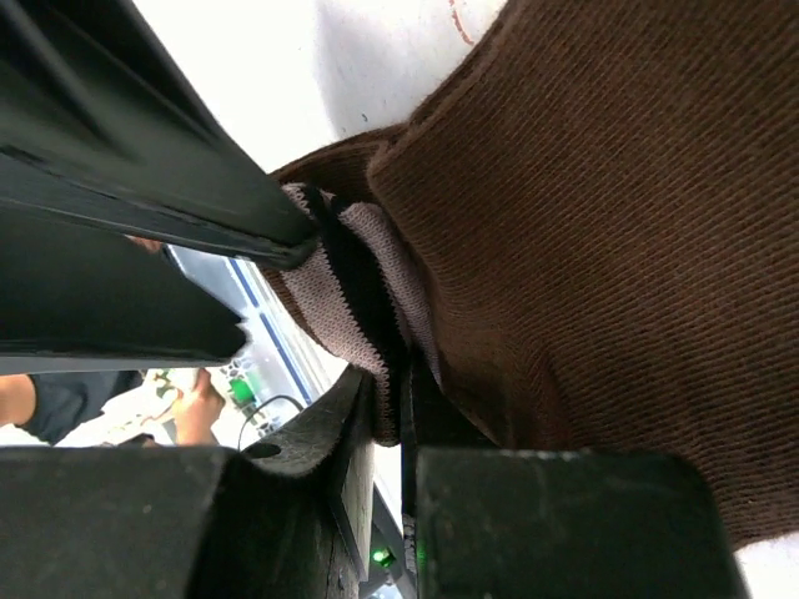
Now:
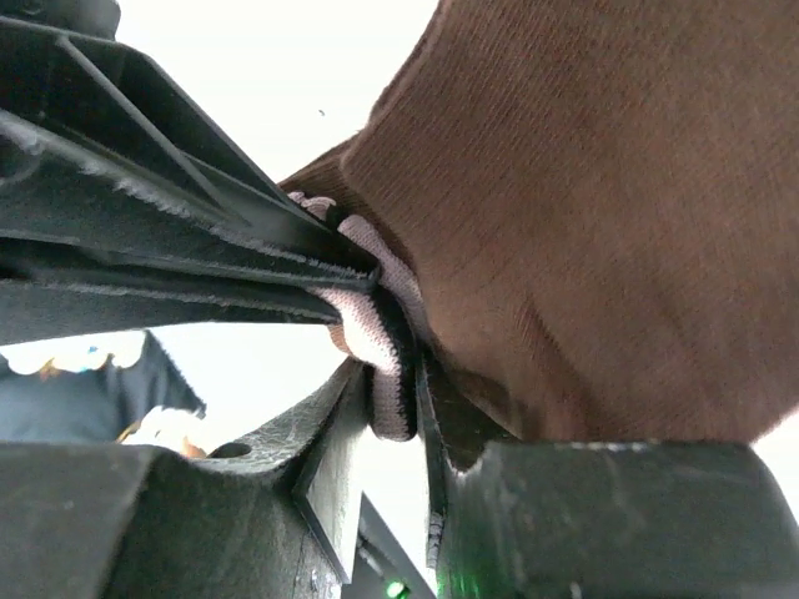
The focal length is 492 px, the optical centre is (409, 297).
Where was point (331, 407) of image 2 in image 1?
on the gripper
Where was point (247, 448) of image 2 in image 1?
on the gripper
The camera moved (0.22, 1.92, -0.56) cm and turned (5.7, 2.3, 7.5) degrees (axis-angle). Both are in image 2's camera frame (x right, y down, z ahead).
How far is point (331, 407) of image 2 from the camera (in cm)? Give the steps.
Match in image 1: it moves with the camera, so can't triangulate
Estimated depth ≈ 9.8 cm
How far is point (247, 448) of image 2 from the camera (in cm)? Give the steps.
Match in image 1: it moves with the camera, so can't triangulate
Estimated depth ≈ 7.4 cm
